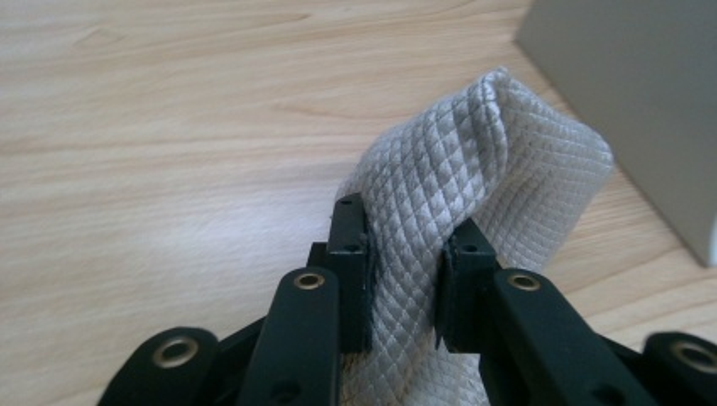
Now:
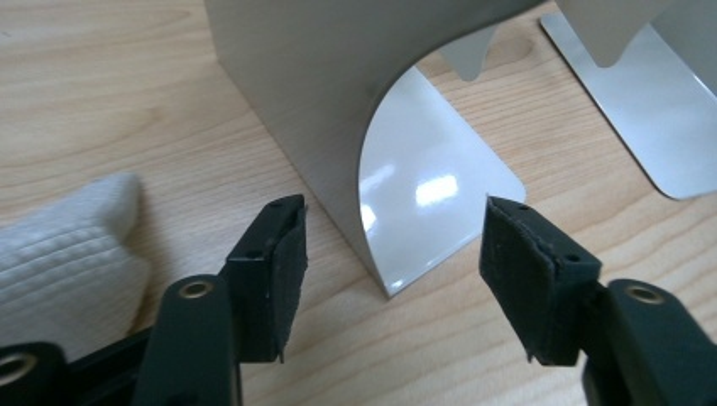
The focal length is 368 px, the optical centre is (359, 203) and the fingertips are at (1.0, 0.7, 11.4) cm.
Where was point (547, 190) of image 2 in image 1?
out of view
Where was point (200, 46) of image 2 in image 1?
[494, 26]
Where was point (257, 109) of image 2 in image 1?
[558, 87]
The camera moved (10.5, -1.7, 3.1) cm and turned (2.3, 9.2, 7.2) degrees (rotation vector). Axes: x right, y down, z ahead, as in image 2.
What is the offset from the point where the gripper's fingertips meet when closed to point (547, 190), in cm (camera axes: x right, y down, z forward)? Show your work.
Same point in image 1: out of view, so can't triangulate
Depth by eye ≈ 16.8 cm
Right of the camera = (x - centre x) · depth / focal length = (547 - 359) · 16.8 / 368 = 8.6 cm
Down from the camera = (y - centre y) · depth / focal length = (190 - 203) · 16.8 / 368 = -0.6 cm
Offset = (right, down, depth) - fingertips = (8.6, -0.6, 16.8) - (1.0, 0.7, 11.4) = (7.6, -1.3, 5.4) cm
Would the fingertips close on that exact spot? no
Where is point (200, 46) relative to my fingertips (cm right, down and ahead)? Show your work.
Same point in image 1: (494, 26)
Lens distortion: small
Without the rotation = (494, 26) rotated by (-2.3, -9.2, -7.2) degrees = (408, 39)
Shift in x = 408 - 200 = 208 px
Pixels from centre = 408 - 359 = 49 px
Depth = (focal length · move right - pixels from centre · move ahead) / shift = (368 · 10.5 - 49 · 3.1) / 208 = (3864 - 151.9) / 208 = 3712.1 / 208 = 17.8 cm
Right of the camera = (x - centre x) · depth / focal length = (200 - 359) · 17.8 / 368 = -7.7 cm
Down from the camera = (y - centre y) · depth / focal length = (46 - 203) · 17.8 / 368 = -7.6 cm
Offset = (right, down, depth) - fingertips = (-7.7, -7.6, 17.8) - (1.0, 0.7, 11.4) = (-8.7, -8.3, 6.4) cm
Would the fingertips close on that exact spot? no
